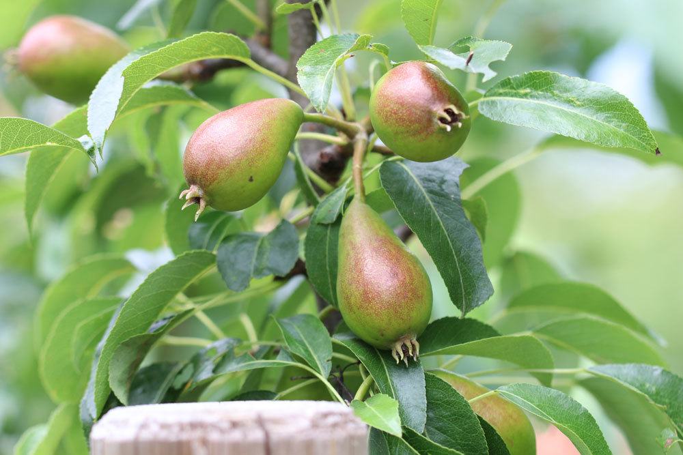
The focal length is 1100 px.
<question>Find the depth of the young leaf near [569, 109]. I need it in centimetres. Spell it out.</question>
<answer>thirty-six centimetres</answer>
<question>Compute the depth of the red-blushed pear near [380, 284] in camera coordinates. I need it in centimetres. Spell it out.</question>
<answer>thirty-six centimetres</answer>
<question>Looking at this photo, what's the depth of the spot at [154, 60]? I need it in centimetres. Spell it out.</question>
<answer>thirty-eight centimetres</answer>
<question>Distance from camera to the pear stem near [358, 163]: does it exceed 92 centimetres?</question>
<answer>no</answer>
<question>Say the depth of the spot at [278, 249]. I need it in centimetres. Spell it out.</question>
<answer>forty-one centimetres</answer>
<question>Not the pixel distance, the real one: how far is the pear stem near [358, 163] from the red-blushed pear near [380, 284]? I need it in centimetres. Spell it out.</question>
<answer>six centimetres</answer>
